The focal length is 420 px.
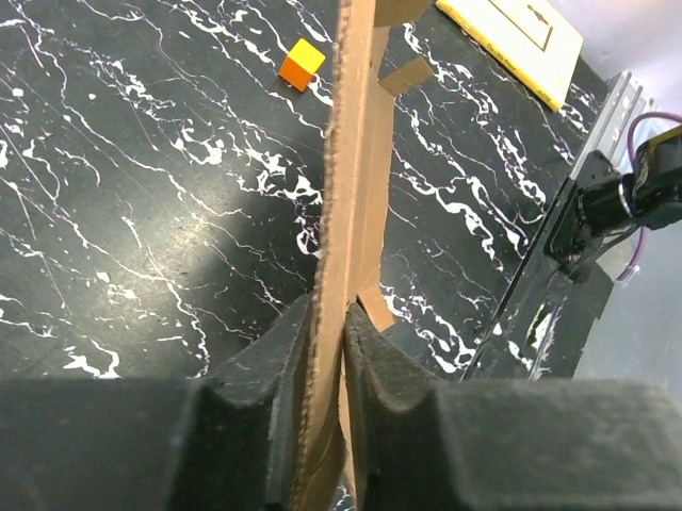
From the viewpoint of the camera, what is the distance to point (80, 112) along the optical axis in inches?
12.79

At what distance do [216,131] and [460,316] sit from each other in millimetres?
296

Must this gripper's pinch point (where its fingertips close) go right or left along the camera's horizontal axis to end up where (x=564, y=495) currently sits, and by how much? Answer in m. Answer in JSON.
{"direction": "right", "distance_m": 0.018}

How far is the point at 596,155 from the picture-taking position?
22.66 inches

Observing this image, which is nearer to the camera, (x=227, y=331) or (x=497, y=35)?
(x=227, y=331)

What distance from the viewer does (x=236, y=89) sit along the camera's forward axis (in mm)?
382

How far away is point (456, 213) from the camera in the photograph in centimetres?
45.6

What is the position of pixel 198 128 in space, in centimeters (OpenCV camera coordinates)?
(-11.6, -11.3, 36.0)

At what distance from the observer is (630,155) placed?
613mm

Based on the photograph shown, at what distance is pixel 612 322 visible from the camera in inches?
20.54

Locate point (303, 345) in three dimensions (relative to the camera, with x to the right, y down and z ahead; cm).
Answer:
(-0.8, 2.4, 11.4)

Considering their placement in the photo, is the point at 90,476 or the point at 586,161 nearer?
the point at 90,476

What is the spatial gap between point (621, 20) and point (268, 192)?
2.006ft

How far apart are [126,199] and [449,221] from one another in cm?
31.2

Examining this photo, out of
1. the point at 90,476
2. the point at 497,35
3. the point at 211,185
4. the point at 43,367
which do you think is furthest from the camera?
the point at 497,35

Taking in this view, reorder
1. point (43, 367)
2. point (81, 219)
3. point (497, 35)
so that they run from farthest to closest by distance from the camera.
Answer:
point (497, 35) → point (81, 219) → point (43, 367)

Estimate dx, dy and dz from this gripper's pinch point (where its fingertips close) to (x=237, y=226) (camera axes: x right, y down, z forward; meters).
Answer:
(-0.080, -0.046, 0.206)

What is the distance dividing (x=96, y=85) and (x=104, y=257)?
0.467 ft

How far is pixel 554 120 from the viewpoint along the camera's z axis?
56.4 cm

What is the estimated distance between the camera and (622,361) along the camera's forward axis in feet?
1.69

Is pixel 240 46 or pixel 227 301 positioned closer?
pixel 227 301

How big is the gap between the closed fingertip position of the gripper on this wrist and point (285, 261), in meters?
0.22

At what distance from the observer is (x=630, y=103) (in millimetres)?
650

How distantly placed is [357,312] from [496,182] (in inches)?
16.51

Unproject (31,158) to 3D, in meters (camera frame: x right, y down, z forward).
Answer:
(-0.222, -0.074, 0.304)

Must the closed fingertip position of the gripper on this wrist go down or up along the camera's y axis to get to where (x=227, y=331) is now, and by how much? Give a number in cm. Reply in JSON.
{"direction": "down", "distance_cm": 4.0}

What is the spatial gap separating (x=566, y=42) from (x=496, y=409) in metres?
0.72
